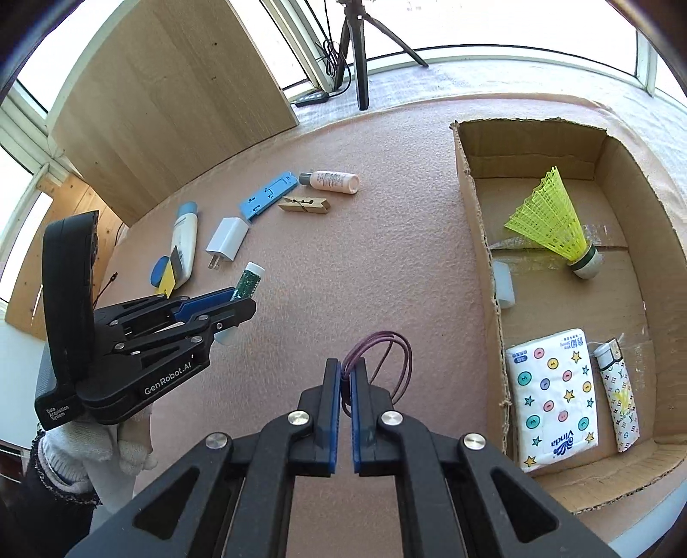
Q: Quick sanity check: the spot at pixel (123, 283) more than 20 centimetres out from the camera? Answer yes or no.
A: yes
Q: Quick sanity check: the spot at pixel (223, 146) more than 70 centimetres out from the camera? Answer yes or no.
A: no
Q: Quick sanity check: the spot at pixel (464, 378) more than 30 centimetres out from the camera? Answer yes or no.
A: no
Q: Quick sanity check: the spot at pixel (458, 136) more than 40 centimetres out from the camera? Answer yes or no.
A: no
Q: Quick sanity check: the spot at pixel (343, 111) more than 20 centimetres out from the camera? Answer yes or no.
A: yes
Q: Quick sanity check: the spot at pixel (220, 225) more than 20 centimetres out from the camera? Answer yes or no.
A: yes
